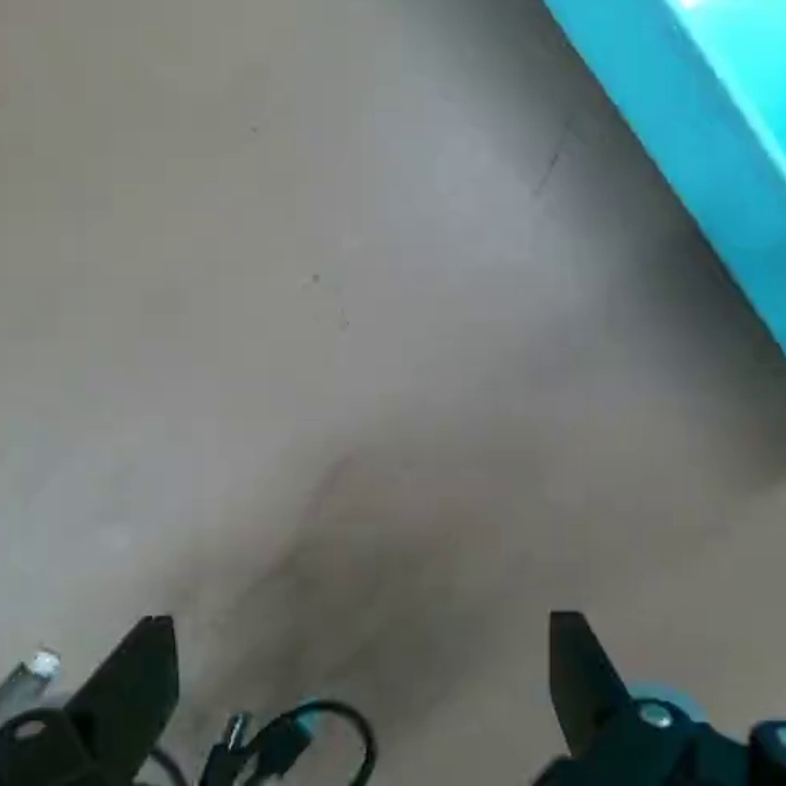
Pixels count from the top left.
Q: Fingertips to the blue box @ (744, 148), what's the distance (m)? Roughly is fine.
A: 0.20 meters
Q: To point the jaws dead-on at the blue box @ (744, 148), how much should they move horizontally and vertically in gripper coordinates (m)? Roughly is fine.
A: right 0.13 meters and up 0.13 meters
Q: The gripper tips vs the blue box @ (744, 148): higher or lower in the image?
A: lower
